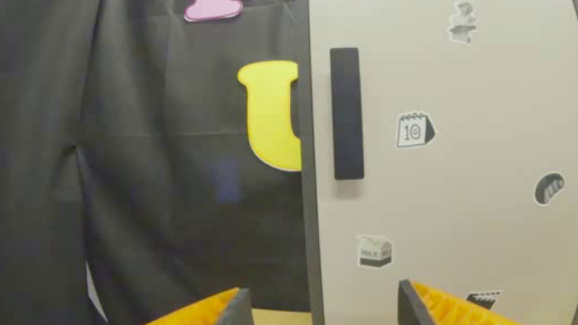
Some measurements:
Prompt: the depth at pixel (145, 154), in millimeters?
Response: 987 mm.

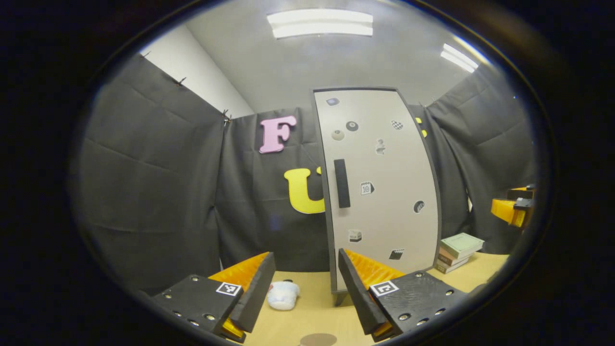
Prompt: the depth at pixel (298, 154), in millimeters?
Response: 1071 mm.

